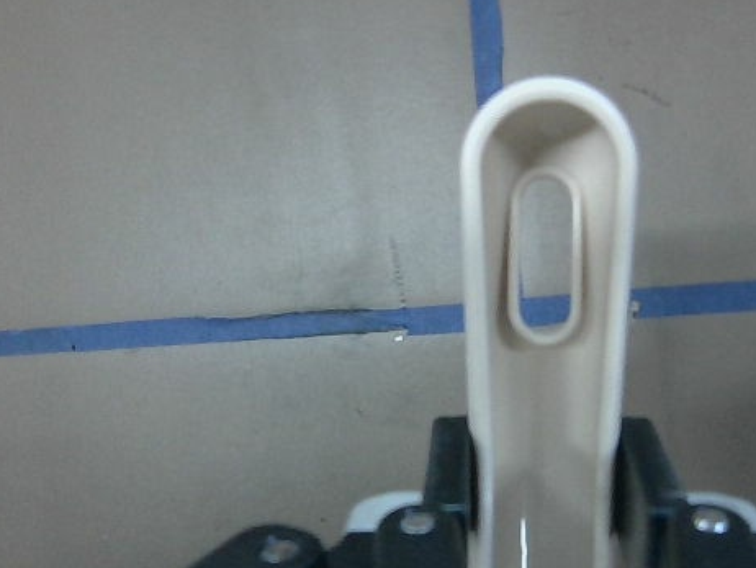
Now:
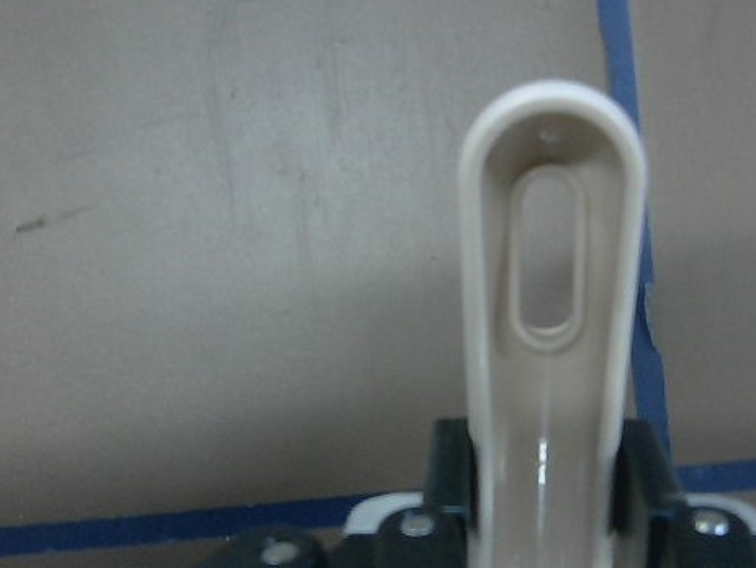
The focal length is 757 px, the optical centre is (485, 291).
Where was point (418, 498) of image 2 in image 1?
on the gripper
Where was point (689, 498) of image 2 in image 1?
on the gripper
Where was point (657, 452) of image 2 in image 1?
on the gripper
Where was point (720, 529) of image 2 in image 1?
on the gripper
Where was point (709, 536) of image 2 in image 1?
on the gripper
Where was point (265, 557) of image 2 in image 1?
on the gripper
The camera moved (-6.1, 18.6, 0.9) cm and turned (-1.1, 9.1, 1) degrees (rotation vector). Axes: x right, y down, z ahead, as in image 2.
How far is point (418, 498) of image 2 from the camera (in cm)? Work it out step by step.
In image 1: it moves with the camera, so can't triangulate
Estimated depth ≈ 12.3 cm
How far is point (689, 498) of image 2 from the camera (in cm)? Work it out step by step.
In image 1: it moves with the camera, so can't triangulate
Estimated depth ≈ 11.8 cm
